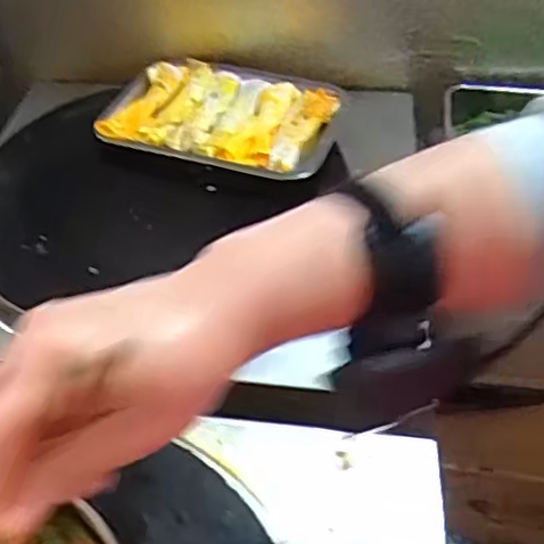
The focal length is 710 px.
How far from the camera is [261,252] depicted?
0.30m

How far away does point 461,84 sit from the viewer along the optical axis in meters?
0.84

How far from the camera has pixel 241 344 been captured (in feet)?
0.95

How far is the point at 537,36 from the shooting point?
827 mm

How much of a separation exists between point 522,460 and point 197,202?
1.549 ft

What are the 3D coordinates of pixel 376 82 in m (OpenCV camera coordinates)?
(0.127, -0.232, 0.869)

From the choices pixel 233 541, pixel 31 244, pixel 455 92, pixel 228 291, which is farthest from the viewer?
pixel 455 92

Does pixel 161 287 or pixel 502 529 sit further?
pixel 502 529

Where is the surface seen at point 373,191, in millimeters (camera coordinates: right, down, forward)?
(44, -36, 316)

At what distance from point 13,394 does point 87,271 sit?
1.348 ft

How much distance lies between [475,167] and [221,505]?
0.30m

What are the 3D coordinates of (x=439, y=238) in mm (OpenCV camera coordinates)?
(69, -14, 301)

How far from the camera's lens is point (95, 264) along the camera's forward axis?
651 mm

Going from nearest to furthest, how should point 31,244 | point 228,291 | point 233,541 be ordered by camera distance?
1. point 228,291
2. point 233,541
3. point 31,244

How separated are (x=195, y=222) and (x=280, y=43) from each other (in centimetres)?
28.0

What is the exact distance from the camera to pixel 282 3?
80.8 centimetres

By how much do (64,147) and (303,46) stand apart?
0.31 metres

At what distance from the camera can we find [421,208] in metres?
0.31

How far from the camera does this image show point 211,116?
0.78 m

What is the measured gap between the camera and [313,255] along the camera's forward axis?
0.30 m

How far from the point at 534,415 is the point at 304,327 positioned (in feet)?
1.85

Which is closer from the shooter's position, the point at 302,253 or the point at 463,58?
the point at 302,253
